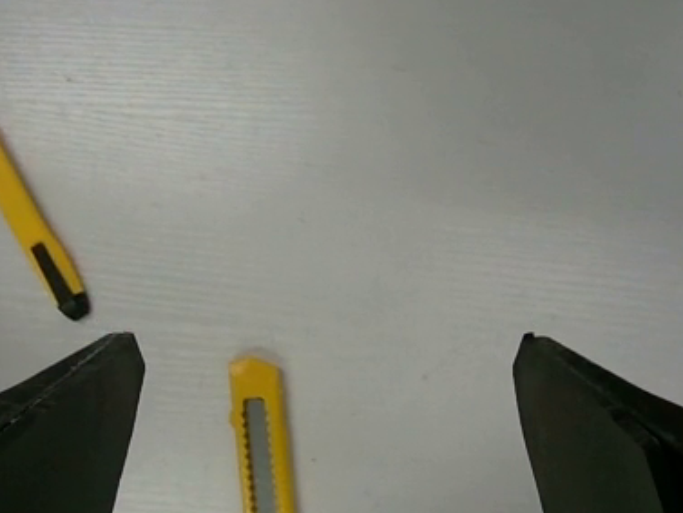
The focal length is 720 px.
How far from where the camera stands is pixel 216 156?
325 millimetres

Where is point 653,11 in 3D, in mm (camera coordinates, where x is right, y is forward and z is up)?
(140, 322, 110)

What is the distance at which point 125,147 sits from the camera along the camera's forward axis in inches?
12.85

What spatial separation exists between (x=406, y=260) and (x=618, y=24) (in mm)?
143

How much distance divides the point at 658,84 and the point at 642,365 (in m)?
0.126

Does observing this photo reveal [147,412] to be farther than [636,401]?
Yes

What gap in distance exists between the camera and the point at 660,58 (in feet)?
1.055

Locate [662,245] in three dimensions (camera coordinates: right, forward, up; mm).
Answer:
(143, 321, 5)

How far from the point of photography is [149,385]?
32.5 centimetres

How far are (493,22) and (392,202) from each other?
9.3cm

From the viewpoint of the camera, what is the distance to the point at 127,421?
0.467 ft

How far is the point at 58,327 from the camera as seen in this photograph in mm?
327

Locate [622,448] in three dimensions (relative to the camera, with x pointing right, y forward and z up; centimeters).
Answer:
(3.7, 9.4, -2.5)

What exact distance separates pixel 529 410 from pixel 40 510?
89 mm

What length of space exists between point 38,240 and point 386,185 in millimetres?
160

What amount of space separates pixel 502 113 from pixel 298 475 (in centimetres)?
18.8

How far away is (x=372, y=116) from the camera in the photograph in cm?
32.4

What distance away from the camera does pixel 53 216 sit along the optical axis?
1.072 feet

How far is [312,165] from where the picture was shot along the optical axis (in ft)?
1.064

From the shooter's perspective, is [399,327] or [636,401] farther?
[399,327]
